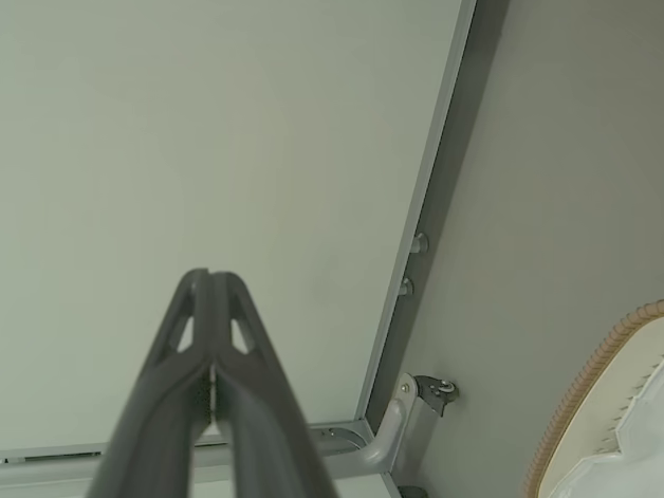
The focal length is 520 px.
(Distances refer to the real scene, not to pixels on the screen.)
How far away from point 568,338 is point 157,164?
549 mm

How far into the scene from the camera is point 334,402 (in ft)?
3.415

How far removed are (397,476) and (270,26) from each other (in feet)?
2.853

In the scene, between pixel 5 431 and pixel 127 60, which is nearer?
pixel 127 60

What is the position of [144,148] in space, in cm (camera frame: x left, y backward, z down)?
(24.9, -66.6, -13.6)

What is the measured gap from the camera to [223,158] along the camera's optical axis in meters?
0.710

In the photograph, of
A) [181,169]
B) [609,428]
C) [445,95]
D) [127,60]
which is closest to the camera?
[609,428]

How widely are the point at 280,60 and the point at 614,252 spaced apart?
0.430m

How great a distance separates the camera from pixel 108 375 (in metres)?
0.836

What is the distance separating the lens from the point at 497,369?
811 mm

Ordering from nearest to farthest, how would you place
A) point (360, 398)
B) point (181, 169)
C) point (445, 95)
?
point (181, 169) < point (445, 95) < point (360, 398)

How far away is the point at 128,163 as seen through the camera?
668 millimetres

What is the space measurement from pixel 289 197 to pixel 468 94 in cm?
30.6

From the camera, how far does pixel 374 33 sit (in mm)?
690

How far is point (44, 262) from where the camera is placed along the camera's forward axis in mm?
695

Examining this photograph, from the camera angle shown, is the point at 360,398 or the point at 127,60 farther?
the point at 360,398

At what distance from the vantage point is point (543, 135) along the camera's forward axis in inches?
28.01

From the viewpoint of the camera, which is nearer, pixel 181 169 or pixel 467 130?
pixel 181 169

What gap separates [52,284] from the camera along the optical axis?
0.717 m

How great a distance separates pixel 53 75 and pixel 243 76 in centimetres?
24.2

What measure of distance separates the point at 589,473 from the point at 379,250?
433 mm

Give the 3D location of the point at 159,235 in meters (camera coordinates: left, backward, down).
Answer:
(0.251, -0.737, -0.020)

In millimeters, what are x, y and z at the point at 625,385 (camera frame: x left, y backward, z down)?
(-225, -477, 108)
